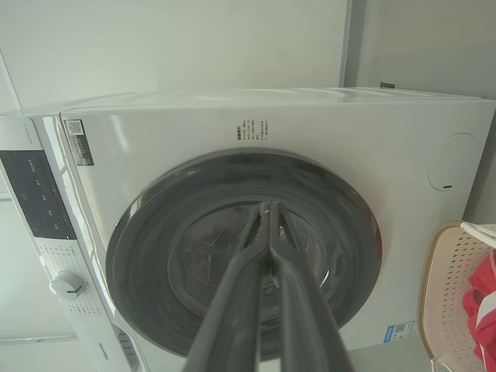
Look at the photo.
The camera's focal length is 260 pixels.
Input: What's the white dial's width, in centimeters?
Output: Approximately 5.8 cm.
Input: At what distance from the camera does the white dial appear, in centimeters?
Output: Approximately 47.7 cm.
